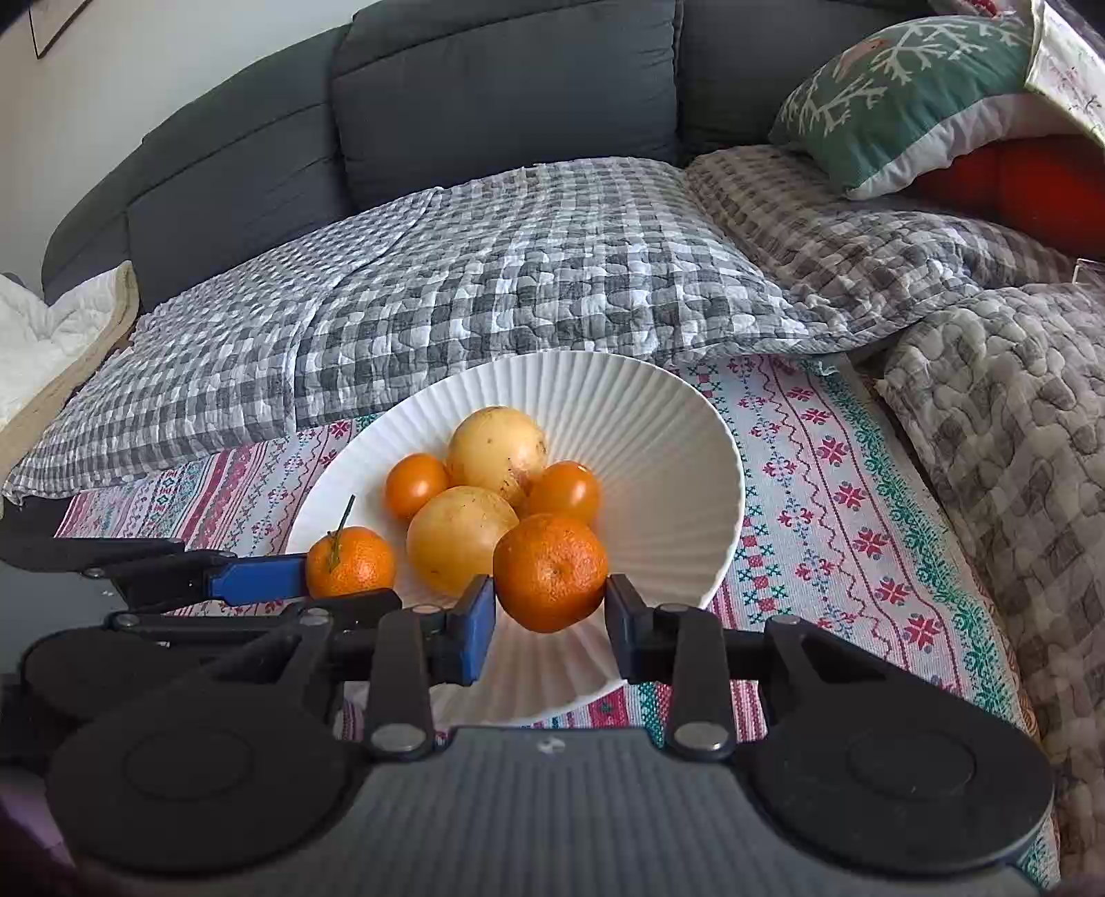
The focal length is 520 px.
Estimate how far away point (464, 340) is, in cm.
33.2
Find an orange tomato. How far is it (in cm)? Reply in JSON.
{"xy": [420, 477], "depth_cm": 24.1}
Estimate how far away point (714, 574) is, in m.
0.164
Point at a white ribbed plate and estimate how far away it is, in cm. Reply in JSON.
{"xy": [657, 446], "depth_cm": 23.5}
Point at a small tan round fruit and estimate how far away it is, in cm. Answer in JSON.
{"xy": [458, 528], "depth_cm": 20.8}
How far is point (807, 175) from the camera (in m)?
0.440
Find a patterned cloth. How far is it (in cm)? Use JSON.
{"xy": [846, 543], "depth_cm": 20.2}
